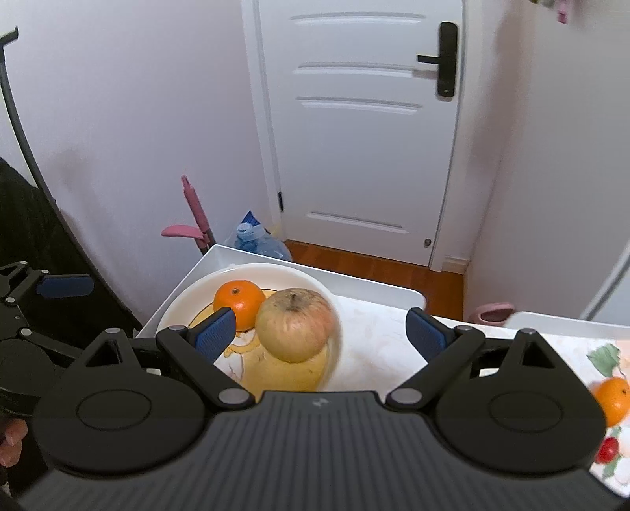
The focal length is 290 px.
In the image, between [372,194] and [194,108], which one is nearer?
[194,108]

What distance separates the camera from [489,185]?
101.8 centimetres

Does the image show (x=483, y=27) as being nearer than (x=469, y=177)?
Yes

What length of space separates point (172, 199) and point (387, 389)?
85.9 cm

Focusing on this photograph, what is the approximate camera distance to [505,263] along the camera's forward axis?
30.26 inches

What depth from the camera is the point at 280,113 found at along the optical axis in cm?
115.0

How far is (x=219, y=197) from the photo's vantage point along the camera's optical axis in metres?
1.099

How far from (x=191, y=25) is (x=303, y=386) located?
1030mm

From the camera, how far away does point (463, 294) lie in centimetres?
126.2

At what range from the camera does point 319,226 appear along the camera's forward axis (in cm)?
148.3

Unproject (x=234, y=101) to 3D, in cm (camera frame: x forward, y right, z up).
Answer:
(102.6, -32.8, 55.9)

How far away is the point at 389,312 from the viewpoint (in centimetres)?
32.1

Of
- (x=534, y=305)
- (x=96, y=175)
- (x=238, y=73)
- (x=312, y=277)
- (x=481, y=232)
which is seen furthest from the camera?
(x=481, y=232)

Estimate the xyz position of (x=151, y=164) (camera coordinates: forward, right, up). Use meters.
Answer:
(0.742, -0.490, 0.230)

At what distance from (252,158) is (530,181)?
3.561ft

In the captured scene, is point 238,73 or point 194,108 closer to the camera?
point 194,108

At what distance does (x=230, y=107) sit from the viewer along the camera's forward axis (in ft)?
3.336

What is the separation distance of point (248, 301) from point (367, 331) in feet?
0.435

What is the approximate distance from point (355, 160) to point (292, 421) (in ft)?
3.941

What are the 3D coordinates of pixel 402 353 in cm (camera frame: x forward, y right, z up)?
(28.3, 8.8, -11.7)

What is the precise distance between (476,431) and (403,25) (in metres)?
1.094

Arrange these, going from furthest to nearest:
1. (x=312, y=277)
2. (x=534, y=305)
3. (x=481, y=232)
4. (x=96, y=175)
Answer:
(x=481, y=232)
(x=96, y=175)
(x=534, y=305)
(x=312, y=277)

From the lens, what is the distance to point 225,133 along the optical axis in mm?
1032
